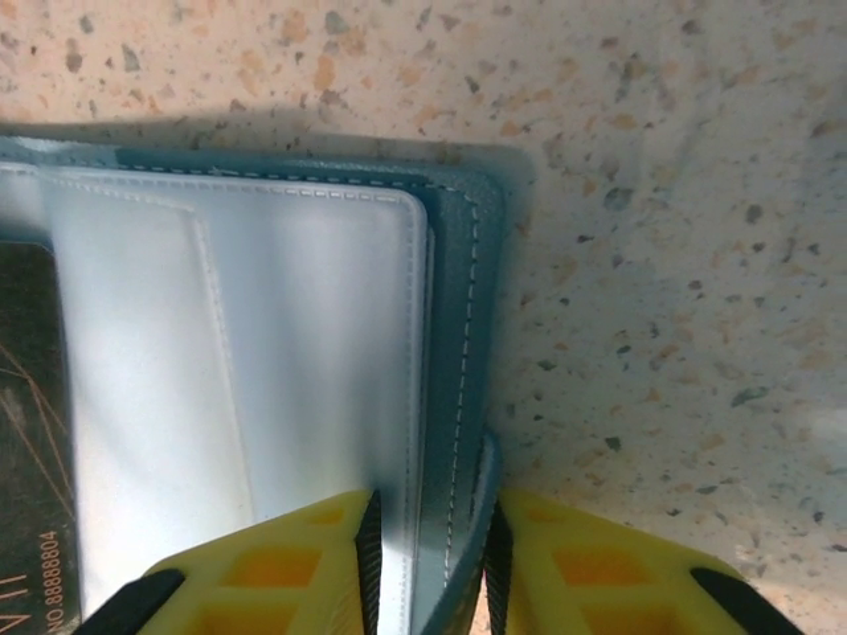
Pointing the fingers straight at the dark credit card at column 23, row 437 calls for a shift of 7 cm to the left and 1 cm up.
